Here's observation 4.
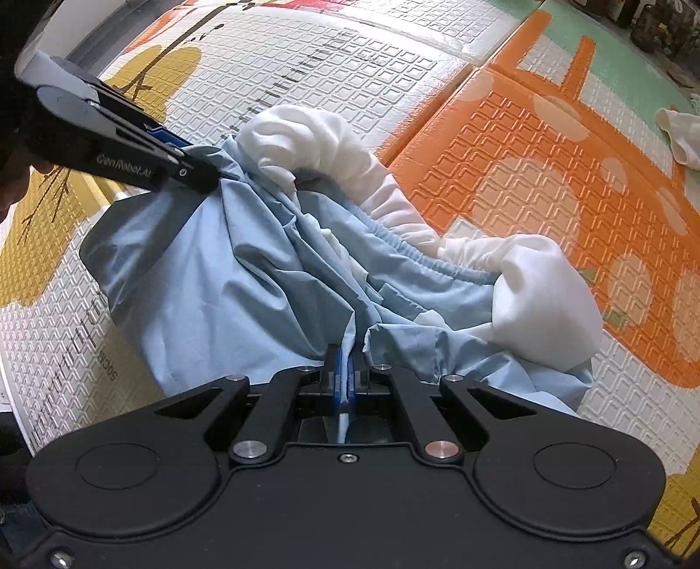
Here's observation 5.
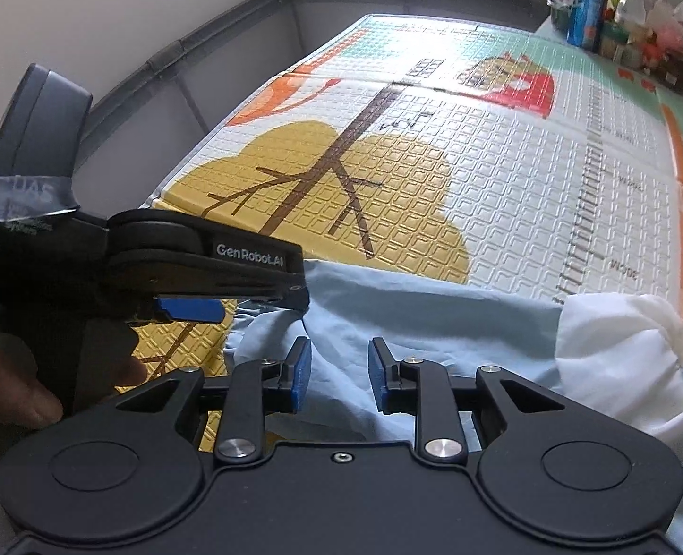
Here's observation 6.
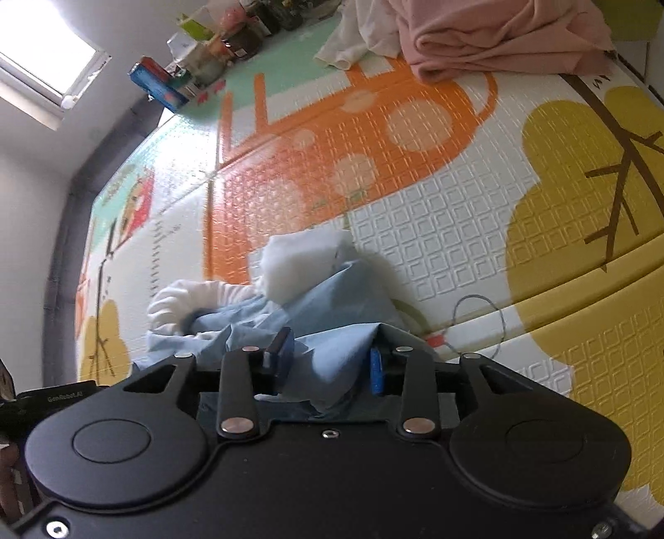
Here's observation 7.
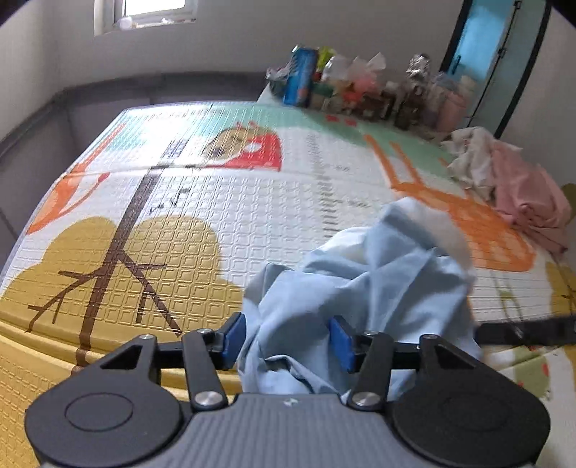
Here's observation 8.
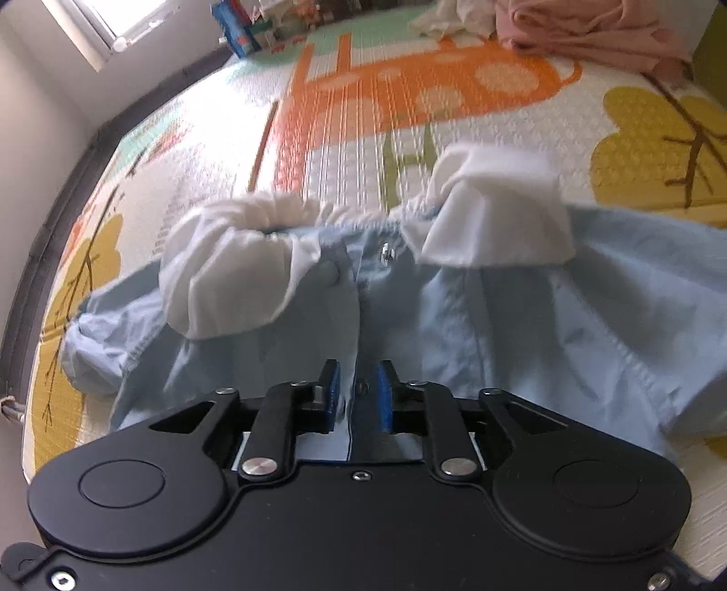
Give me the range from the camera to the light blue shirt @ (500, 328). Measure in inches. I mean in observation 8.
5.5 inches

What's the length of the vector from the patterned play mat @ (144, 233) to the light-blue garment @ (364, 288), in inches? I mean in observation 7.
9.6 inches

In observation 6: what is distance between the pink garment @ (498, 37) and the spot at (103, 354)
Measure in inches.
28.1 inches

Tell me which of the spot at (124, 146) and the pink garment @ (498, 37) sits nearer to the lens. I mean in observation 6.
the pink garment @ (498, 37)

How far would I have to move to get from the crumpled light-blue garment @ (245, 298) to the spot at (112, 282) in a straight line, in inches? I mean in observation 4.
3.7 inches

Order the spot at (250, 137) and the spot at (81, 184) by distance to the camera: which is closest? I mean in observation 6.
the spot at (250, 137)

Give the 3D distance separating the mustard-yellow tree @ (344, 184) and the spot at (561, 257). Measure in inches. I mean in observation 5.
7.4 inches

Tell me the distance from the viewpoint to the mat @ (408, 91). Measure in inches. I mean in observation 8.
12.2 inches

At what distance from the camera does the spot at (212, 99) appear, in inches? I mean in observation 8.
19.9 inches

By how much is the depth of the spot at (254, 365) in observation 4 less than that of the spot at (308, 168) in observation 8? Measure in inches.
6.2 inches

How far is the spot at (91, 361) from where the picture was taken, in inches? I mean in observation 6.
17.5 inches

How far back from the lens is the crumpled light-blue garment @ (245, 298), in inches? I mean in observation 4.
6.1 inches

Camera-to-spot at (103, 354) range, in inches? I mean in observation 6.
16.4 inches

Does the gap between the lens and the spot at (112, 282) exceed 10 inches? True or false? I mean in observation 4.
false

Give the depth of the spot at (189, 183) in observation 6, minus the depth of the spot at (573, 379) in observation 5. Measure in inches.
10.6 inches

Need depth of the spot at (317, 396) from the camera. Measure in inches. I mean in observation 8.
3.5 inches

